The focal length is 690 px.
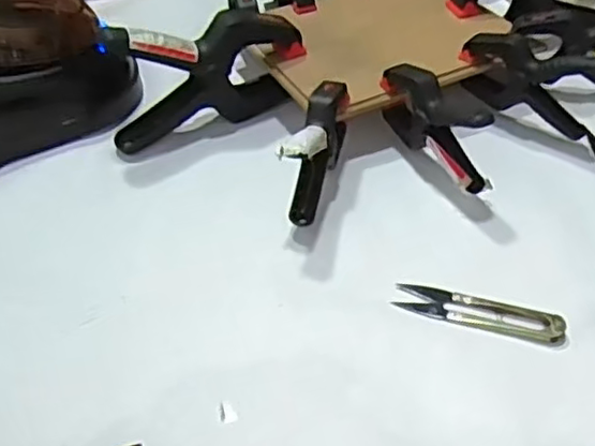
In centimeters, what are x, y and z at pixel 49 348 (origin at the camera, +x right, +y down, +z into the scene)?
(-15.2, 7.7, 42.1)

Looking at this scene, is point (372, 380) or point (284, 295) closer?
point (372, 380)

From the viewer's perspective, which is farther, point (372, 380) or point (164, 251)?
point (164, 251)

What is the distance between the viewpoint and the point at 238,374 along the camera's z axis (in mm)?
404

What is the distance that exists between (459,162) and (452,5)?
19.2cm

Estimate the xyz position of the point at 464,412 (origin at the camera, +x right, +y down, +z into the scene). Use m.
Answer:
(0.092, 0.104, 0.376)

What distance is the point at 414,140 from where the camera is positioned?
52.7cm

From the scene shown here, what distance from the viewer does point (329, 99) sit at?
1.590ft

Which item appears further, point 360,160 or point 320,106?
point 360,160

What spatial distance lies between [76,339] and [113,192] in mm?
133

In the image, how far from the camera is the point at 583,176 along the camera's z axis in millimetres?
520

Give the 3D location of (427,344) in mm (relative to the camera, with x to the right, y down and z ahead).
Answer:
(78, 73, 411)

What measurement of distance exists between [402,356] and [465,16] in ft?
1.115

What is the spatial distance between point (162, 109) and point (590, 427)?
0.389 m

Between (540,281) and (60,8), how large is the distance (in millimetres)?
438

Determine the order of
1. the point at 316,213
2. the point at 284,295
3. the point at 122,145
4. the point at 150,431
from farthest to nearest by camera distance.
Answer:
the point at 122,145
the point at 316,213
the point at 284,295
the point at 150,431

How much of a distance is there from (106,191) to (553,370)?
0.335 metres

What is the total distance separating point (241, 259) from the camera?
46.7cm

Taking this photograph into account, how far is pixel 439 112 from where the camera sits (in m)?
0.493

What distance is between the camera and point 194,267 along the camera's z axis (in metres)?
0.463

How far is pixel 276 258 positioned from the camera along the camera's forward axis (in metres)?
0.467

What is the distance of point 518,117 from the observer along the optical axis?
568mm

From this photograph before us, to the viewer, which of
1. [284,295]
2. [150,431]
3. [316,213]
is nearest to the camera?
[150,431]
